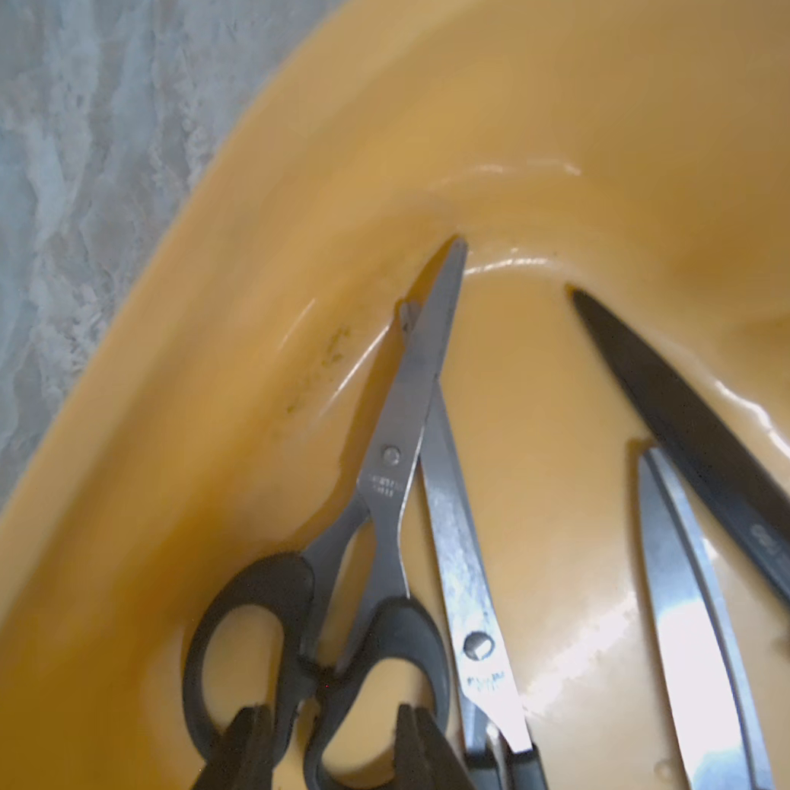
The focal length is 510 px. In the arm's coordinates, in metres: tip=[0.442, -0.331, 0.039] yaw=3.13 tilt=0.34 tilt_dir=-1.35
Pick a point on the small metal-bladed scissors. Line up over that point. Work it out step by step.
Small metal-bladed scissors: pixel (396, 463)
Spot straight below the gripper: (349, 662)
Error right in the picture ≈ 0.010 m
Error up in the picture ≈ 0.040 m
Picture right, in the arm's axes = (cos(yaw), sin(yaw)) = (cos(3.13), sin(3.13)) = (-1.000, 0.012)
Picture up, in the arm's axes = (-sin(yaw), cos(yaw)) = (-0.012, -1.000)
Move = error right × picture right + error up × picture up = 0.010 × (-1.000, 0.012) + 0.040 × (-0.012, -1.000) = (-0.010, -0.040) m
New position = tip + move = (0.442, -0.331) + (-0.010, -0.040) = (0.432, -0.371) m
Length of the move = √((-0.010)² + (-0.040)²) = 0.041 m
Lined up before moving (within 0.02 m)? 0.041 ≥ 0.02, so no
